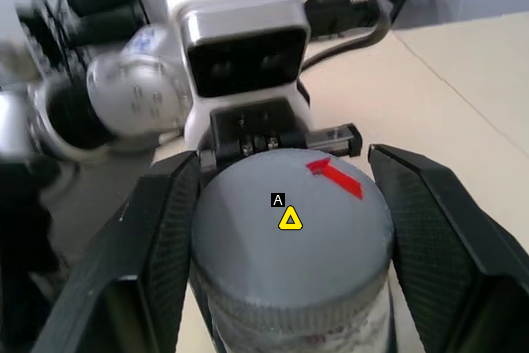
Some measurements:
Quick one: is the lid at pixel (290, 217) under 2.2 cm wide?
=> no
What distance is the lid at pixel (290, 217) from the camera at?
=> approximately 8.2 cm
